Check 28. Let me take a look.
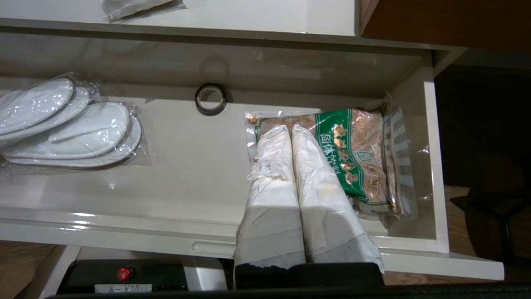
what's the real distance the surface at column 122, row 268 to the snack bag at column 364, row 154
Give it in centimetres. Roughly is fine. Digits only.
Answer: 58
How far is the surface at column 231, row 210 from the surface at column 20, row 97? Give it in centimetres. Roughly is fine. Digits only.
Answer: 44
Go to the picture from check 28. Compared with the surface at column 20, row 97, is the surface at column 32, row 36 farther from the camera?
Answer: no
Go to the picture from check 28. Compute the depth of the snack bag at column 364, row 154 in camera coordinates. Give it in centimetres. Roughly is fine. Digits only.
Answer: 48
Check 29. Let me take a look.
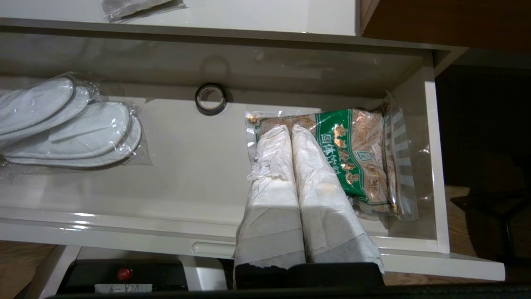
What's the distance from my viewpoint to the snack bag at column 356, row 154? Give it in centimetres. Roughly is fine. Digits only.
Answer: 48
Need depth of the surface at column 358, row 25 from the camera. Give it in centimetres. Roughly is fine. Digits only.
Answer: 34
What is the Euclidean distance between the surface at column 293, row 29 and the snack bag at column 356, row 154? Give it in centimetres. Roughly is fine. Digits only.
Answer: 24
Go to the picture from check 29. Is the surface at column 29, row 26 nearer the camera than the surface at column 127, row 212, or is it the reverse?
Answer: surface at column 29, row 26
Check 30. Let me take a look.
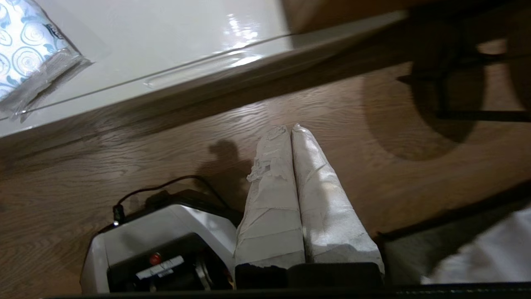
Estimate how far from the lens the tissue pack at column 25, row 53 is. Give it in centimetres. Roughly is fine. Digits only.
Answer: 27
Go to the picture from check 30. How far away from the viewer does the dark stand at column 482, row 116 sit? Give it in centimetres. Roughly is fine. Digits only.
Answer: 86
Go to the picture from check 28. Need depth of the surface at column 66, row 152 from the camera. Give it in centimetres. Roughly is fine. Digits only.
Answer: 49
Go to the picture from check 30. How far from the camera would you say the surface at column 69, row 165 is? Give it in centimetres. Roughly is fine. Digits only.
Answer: 89
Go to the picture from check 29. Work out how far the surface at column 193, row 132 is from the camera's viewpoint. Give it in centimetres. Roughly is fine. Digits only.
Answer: 53
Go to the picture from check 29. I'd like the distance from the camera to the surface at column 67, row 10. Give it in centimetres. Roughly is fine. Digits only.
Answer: 36
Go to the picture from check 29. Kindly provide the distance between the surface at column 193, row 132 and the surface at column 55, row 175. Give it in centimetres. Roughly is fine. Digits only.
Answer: 28
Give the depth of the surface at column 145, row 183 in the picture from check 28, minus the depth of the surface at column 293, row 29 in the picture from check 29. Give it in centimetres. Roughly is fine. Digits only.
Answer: 16
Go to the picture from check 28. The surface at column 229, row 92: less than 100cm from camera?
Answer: yes
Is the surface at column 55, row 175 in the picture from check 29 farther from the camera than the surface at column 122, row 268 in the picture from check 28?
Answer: no
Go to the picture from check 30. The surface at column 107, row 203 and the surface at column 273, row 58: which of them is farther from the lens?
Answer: surface at column 107, row 203
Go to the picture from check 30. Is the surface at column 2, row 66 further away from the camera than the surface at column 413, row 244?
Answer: no
